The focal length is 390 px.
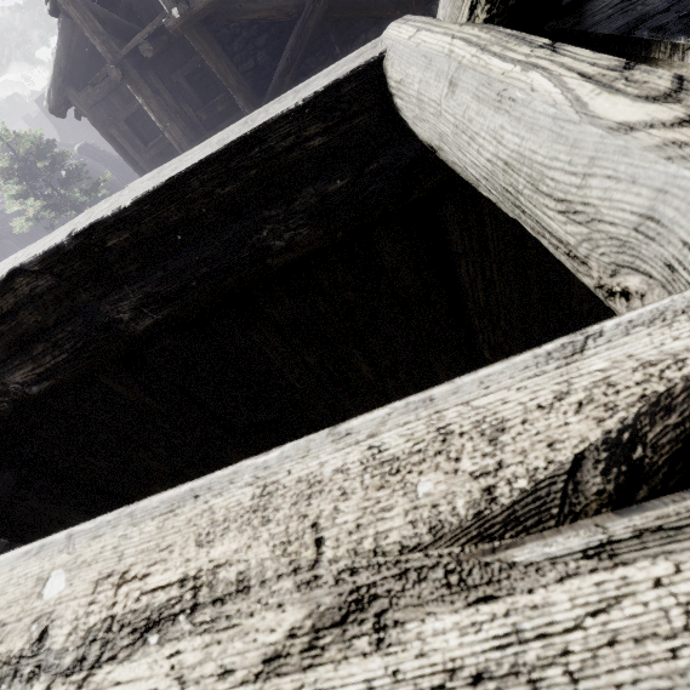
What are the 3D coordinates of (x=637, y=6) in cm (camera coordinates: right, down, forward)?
(95, -109, 123)

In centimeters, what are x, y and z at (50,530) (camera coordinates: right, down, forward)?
(-271, 172, 366)

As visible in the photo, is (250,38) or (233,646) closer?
(233,646)

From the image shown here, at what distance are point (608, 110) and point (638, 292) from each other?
0.36 meters

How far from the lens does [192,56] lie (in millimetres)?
11638

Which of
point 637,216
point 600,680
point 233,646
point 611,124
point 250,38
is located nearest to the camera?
point 600,680

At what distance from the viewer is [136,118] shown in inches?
590

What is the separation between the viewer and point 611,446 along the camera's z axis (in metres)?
0.45

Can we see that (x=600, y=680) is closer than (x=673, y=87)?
Yes

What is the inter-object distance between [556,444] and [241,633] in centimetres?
45

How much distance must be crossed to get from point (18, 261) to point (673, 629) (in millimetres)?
2993

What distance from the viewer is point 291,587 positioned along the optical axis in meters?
0.48

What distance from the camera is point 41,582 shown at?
0.69 metres

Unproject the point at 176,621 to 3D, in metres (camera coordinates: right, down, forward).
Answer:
(-0.22, 0.37, 0.53)

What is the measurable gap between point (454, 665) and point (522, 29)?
5.94ft

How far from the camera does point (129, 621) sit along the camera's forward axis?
0.56 meters

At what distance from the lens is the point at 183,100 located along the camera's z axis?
12.3 metres

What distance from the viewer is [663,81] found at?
68 cm

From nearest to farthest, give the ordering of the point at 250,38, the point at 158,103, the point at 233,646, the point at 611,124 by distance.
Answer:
the point at 233,646 → the point at 611,124 → the point at 250,38 → the point at 158,103

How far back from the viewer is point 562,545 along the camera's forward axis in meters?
0.39

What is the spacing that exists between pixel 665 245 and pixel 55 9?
13.3 m

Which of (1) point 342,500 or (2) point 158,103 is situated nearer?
(1) point 342,500

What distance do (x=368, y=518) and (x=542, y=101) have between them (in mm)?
940
